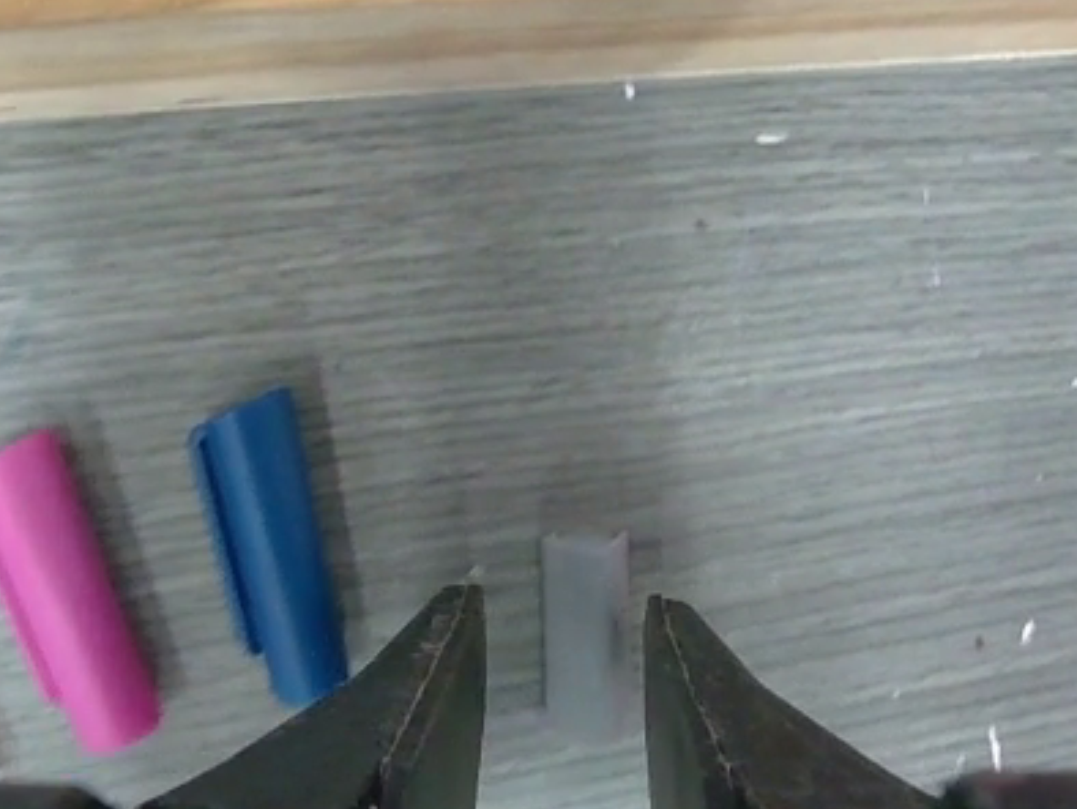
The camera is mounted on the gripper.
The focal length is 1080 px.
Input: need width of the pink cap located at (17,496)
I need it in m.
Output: Approximately 0.014 metres.
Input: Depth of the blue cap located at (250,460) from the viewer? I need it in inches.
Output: It's about 5.3 inches away.
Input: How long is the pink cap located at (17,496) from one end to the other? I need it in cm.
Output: Around 4.1 centimetres, longest side.
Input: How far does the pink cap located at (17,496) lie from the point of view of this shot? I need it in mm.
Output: About 130 millimetres from the camera.
